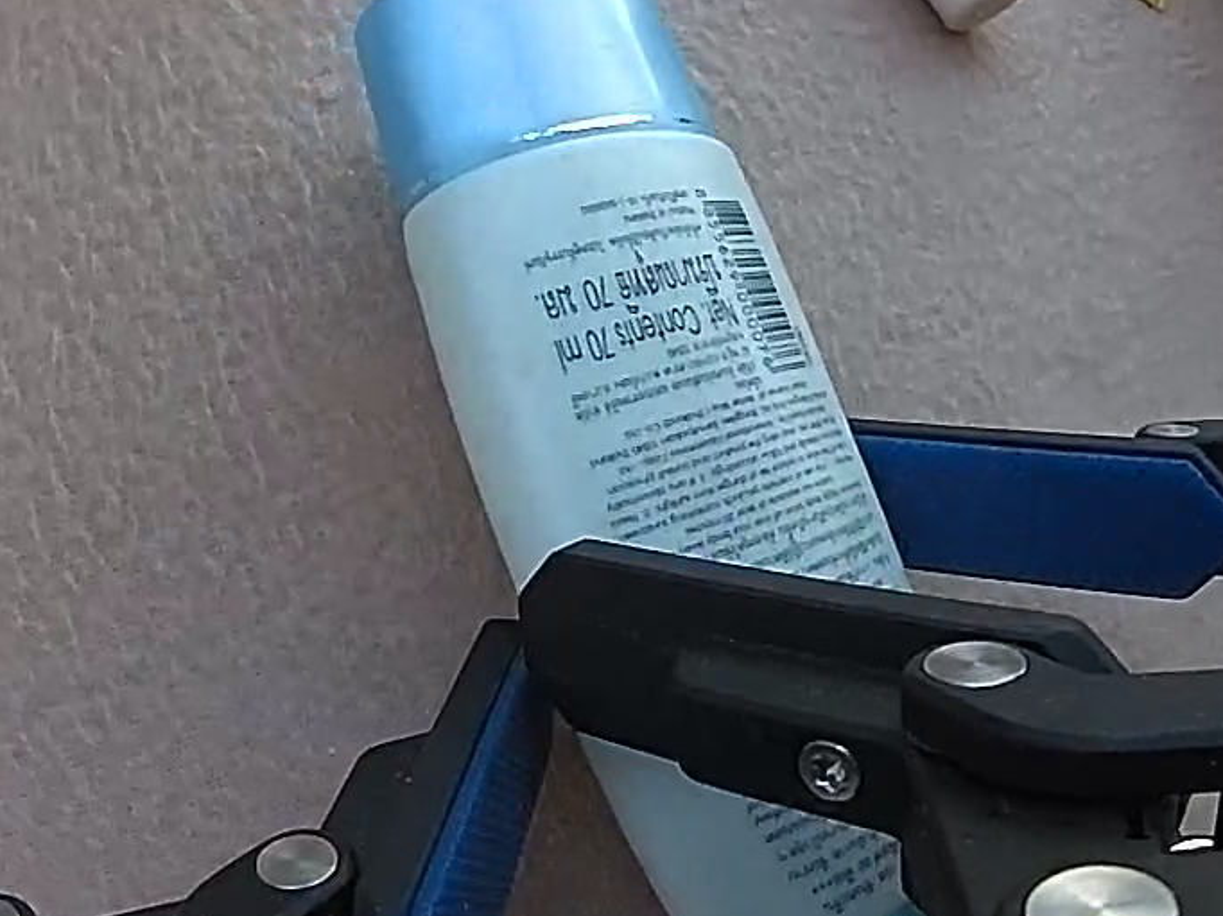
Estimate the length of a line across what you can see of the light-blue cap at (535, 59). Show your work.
Physical size: about 3.7 cm
Edges: (368, 102), (665, 26)
Apparent size = sqrt((665 - 368)^2 + (102 - 26)^2) = 307 px
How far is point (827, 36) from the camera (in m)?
0.189
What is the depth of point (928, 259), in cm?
18.1
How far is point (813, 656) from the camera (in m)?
0.085
